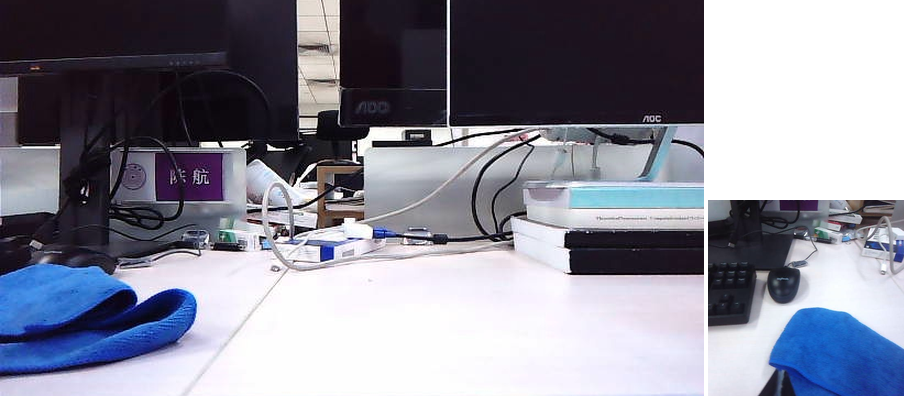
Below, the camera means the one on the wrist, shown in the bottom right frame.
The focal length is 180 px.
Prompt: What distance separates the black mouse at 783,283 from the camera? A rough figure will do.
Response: 32 cm.

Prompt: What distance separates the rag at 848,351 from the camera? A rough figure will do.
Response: 22 cm.

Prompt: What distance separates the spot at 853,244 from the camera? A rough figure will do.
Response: 54 cm.

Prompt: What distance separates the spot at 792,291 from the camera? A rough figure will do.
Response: 32 cm.

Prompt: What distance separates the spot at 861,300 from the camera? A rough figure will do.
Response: 33 cm.

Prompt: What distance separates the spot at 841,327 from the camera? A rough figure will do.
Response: 25 cm.

